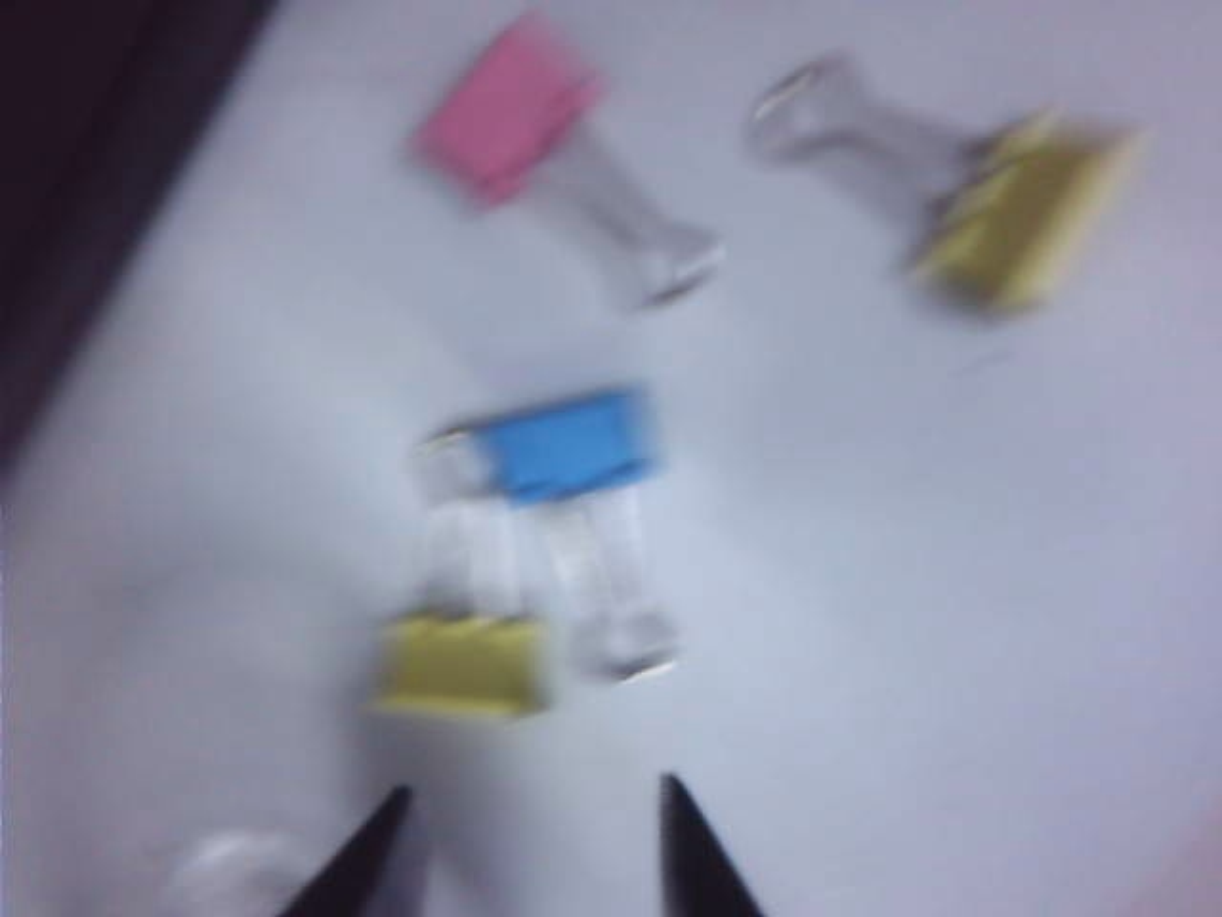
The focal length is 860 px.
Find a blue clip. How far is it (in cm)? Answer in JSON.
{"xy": [579, 447], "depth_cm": 13.9}
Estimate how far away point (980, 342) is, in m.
0.131
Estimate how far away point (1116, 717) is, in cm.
13.0
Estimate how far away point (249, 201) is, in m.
0.156
